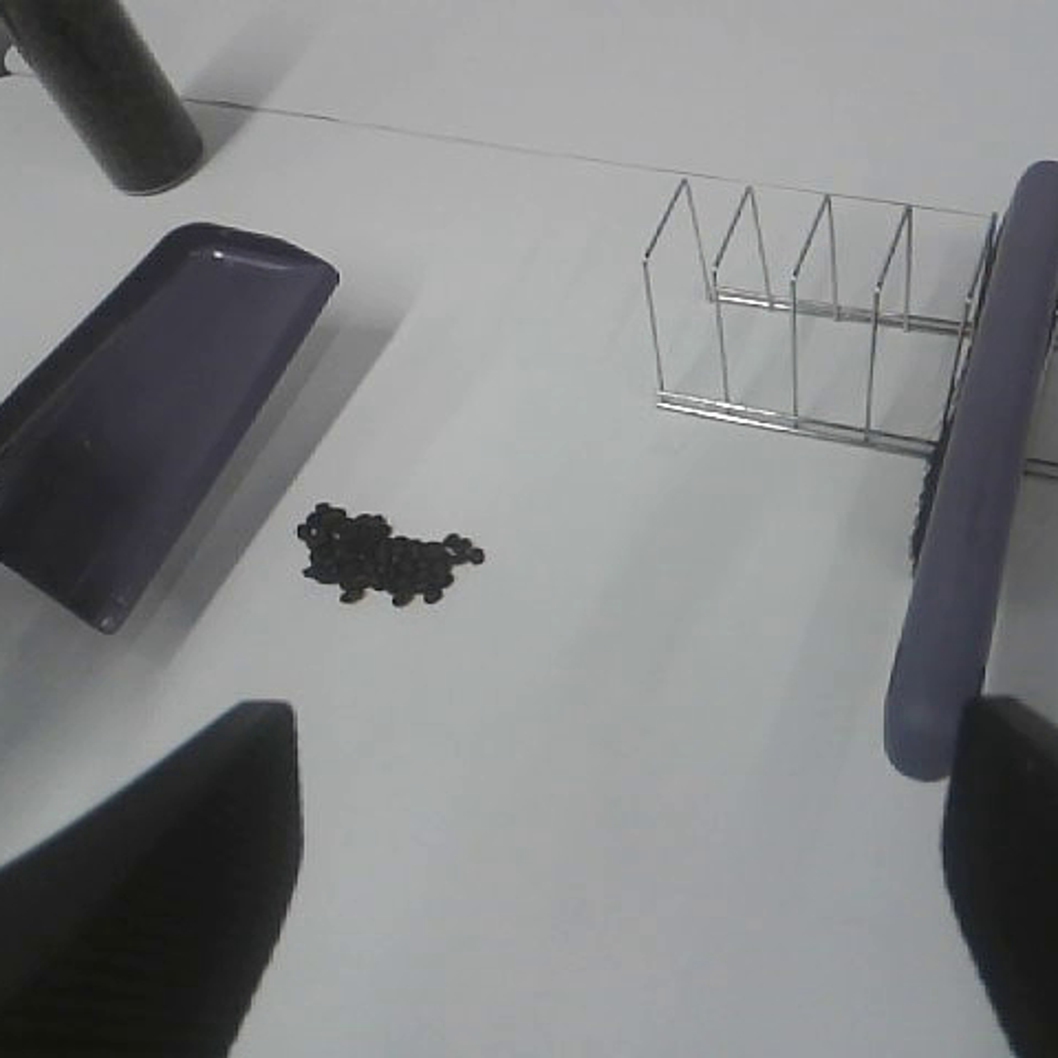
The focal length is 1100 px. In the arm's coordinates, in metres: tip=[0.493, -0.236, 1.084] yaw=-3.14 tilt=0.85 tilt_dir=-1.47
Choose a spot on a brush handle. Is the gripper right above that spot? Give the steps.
Brush handle: at (937, 673)
Going straight down, the gripper lands at: (697, 989)
Gap right in the image ~ 0.082 m
Gap up in the image ~ 0.083 m
Image right, in the arm's axes = (cos(yaw), sin(yaw)) = (cos(-3.14), sin(-3.14)) = (-1.000, -0.002)
Image up, in the arm's axes = (-sin(yaw), cos(yaw)) = (0.002, -1.000)
Move = gap right * image right + gap up * image up = 0.082 * (-1.000, -0.002) + 0.083 * (0.002, -1.000) = (-0.082, -0.083) m
New position = tip + move = (0.493, -0.236) + (-0.082, -0.083) = (0.411, -0.319) m
Length of the move = sqrt((-0.082)**2 + (-0.083)**2) = 0.117 m
Lined up (within 0.02 m)? 0.117 >= 0.02, so no
